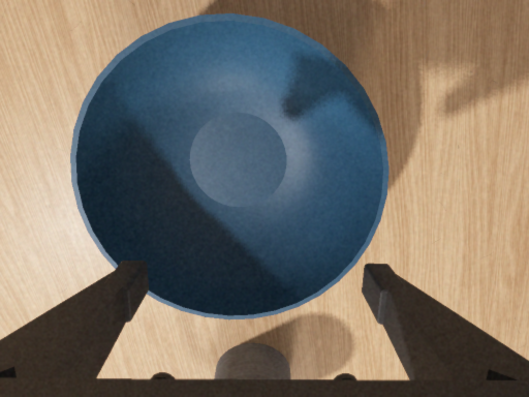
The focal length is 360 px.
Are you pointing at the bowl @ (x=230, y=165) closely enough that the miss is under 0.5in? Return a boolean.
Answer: False
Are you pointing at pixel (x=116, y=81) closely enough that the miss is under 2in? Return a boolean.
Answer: False
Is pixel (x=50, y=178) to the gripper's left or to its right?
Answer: Left
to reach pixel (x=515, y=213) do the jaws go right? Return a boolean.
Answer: True
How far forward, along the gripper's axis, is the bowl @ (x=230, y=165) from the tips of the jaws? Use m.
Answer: 0.12m
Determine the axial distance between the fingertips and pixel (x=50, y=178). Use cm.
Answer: 13cm
